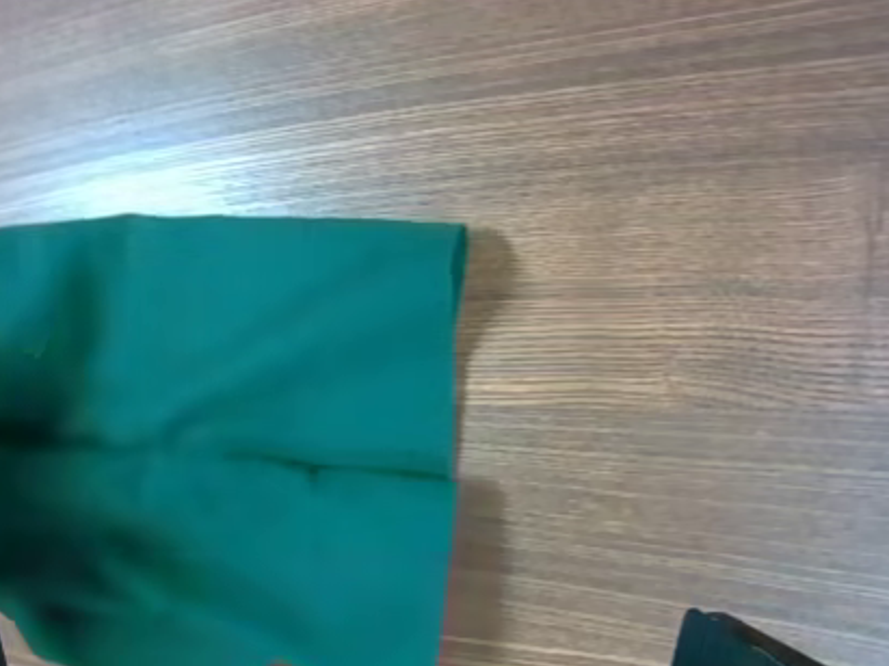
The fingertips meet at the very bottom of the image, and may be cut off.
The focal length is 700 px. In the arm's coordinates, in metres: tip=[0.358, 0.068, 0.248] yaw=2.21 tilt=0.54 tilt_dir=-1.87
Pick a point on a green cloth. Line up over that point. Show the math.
Green cloth: pixel (102, 431)
Spot straight below the gripper: (536, 457)
Offset right in the picture: about -0.256 m
Offset up in the picture: about 0.007 m
Picture right, in the arm's axes = (cos(yaw), sin(yaw)) = (cos(2.21), sin(2.21)) = (-0.597, 0.803)
Picture up, in the arm's axes = (-sin(yaw), cos(yaw)) = (-0.803, -0.597)
Move = offset right * picture right + offset up * picture up = -0.256 * (-0.597, 0.803) + 0.007 * (-0.803, -0.597) = (0.147, -0.210) m
Goal = tip + move = (0.358, 0.068) + (0.147, -0.210) = (0.505, -0.142) m
Length of the move = sqrt(0.147^2 + (-0.210)^2) = 0.256 m
Lined up before the move (within 0.02 m)? 0.256 >= 0.02, so no
